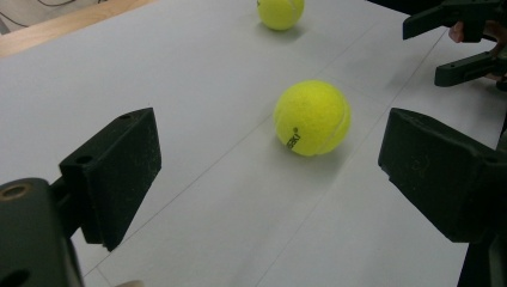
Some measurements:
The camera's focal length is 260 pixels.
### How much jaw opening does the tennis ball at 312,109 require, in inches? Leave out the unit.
2.4

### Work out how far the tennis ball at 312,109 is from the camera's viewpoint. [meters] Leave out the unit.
0.201

